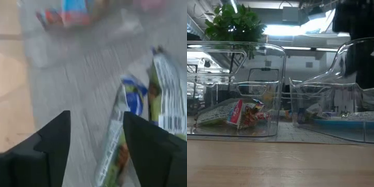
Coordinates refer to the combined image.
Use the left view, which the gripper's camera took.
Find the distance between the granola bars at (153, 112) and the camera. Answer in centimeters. 19.6 cm
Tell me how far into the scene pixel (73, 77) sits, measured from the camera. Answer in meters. 0.247 m
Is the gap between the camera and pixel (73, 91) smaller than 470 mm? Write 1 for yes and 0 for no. 1
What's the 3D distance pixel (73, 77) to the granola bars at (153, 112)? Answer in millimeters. 119 mm
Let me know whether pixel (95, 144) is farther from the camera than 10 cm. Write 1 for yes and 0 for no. 1
